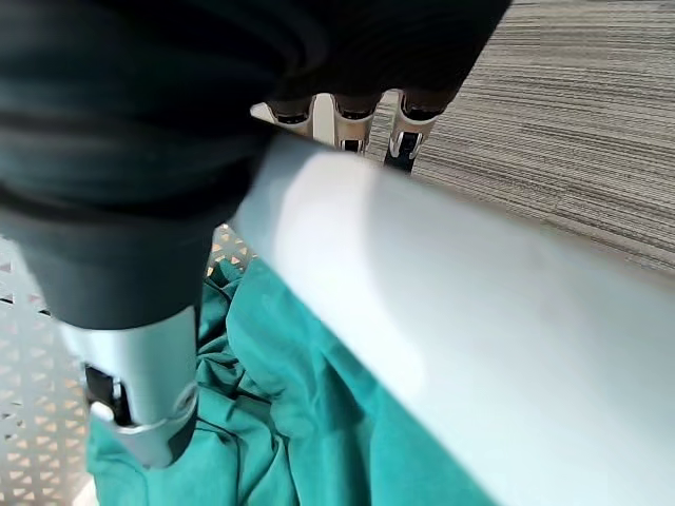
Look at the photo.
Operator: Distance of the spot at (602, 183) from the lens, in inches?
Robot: approx. 20.9 inches
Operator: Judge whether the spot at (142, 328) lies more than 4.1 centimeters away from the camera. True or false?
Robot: true
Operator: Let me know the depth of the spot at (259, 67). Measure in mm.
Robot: approx. 56 millimeters
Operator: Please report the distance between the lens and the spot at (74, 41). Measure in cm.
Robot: approx. 4.0 centimeters
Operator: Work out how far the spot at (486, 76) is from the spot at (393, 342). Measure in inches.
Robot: approx. 33.9 inches
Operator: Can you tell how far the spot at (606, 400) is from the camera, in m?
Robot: approx. 0.046 meters
